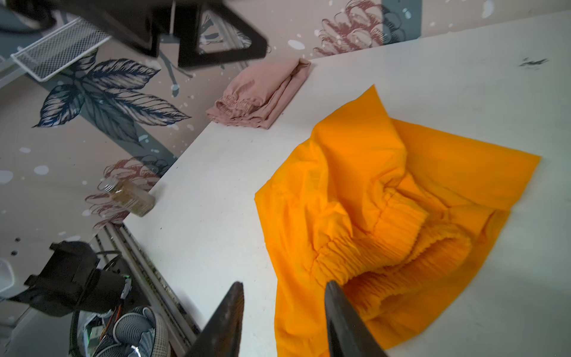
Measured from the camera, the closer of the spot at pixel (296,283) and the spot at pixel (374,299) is the spot at pixel (374,299).
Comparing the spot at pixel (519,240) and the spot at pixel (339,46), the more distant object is the spot at pixel (339,46).
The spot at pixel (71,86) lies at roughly 51.5 centimetres from the camera.
